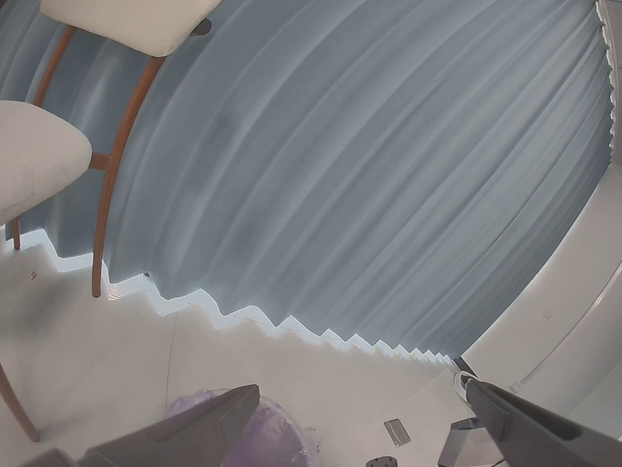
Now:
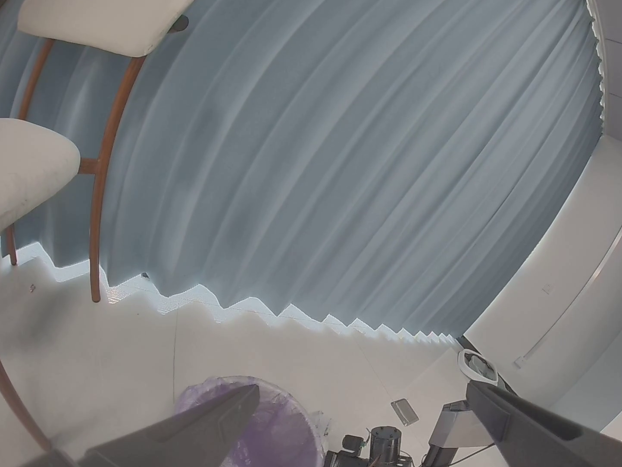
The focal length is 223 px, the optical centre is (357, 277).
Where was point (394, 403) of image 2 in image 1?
[387, 423]
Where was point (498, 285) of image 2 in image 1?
[499, 309]
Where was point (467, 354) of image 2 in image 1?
[464, 376]
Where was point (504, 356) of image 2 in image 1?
[501, 380]
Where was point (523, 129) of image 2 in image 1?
[533, 155]
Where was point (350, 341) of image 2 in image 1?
[347, 356]
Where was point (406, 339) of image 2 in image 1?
[402, 356]
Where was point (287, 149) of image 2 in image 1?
[300, 162]
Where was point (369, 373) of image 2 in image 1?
[364, 391]
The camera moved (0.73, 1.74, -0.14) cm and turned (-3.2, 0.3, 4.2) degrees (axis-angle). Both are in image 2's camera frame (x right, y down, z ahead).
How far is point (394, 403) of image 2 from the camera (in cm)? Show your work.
Same point in image 1: (387, 423)
Lens distortion: too large to triangulate
Depth by eye ~ 85.3 cm
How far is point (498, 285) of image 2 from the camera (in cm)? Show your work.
Same point in image 1: (499, 309)
Lens distortion: too large to triangulate
Depth by eye ~ 173.2 cm
